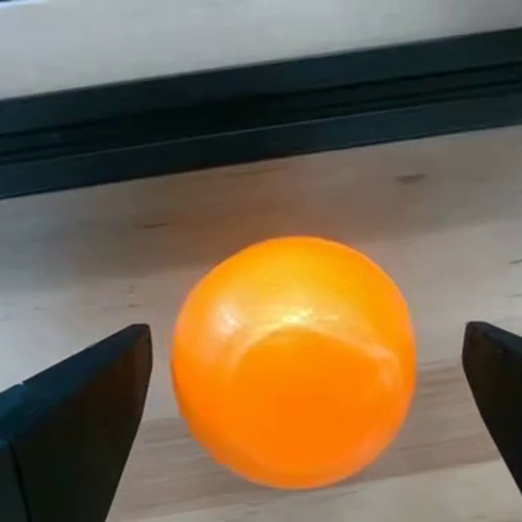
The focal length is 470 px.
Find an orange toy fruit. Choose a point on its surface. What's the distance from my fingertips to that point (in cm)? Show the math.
Where the fingertips would meet: pixel (311, 345), depth: about 10.9 cm
Orange toy fruit: pixel (293, 341), depth: about 8.0 cm
Ahead = object depth - fingertip depth = 8.0 - 10.9 = -2.9 cm
Right of the fingertips: about -0.6 cm
Down from the fingertips: about -0.5 cm
Straight-line distance = sqrt(ahead^2 + right^2 + down^2) = sqrt((-2.9)^2 + (-0.6)^2 + (-0.5)^2) = 3.0 cm
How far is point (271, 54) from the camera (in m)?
0.114
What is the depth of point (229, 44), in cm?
11.2
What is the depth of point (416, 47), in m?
0.102
